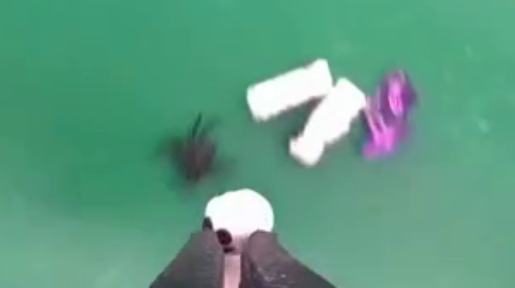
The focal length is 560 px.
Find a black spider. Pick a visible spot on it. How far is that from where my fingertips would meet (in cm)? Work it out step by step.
Where the fingertips would meet: pixel (242, 263), depth ≈ 10.9 cm
Black spider: pixel (193, 148), depth ≈ 23.1 cm
Forward = object depth - fingertip depth = 23.1 - 10.9 = 12.2 cm
Right of the fingertips ≈ -0.8 cm
Down from the fingertips ≈ -2.7 cm
Straight-line distance = sqrt(forward^2 + right^2 + down^2) = sqrt(12.2^2 + (-0.8)^2 + (-2.7)^2) = 12.5 cm
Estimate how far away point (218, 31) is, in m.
0.23
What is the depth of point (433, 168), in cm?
23.4
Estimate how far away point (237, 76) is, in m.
0.23
